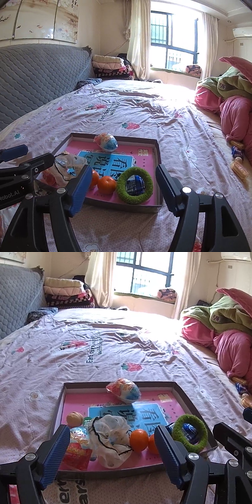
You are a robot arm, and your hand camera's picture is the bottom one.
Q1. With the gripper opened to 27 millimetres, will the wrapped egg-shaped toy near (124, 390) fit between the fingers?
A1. Nope

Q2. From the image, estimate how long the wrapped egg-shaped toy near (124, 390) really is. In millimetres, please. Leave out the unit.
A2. 68

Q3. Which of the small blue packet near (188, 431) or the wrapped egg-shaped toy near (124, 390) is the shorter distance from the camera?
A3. small blue packet

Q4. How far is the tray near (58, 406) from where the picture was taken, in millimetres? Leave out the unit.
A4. 296

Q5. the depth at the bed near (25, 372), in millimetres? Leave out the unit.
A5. 401

